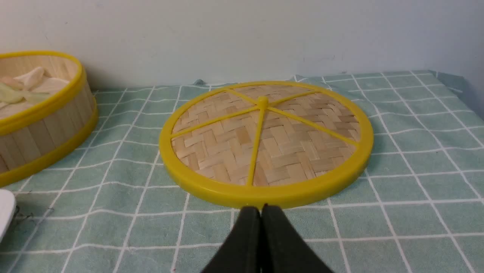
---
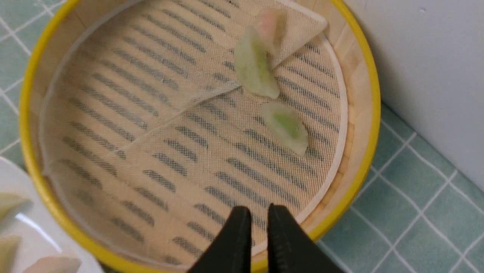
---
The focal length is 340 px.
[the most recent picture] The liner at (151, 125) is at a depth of 27.7 centimeters.
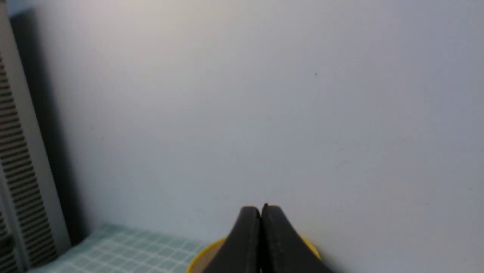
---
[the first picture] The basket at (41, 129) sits 39.4 centimeters from the camera.
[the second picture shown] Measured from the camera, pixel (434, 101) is 28.2 centimeters away.
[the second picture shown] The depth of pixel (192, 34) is 30.2 centimeters.
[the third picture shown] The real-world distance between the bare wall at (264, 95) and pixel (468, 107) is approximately 24.4 centimeters.
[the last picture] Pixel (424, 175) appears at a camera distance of 41.5 centimeters.
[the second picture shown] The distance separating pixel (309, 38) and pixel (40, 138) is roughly 22.2 centimeters.
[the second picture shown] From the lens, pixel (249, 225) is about 10.1 centimeters away.
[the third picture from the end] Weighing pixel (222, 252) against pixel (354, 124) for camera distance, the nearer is pixel (222, 252).
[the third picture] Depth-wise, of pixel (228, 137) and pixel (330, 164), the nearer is pixel (330, 164).
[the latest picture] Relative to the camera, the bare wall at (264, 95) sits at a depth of 48.6 centimeters.
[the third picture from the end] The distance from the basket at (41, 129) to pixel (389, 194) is 38.5 centimeters.
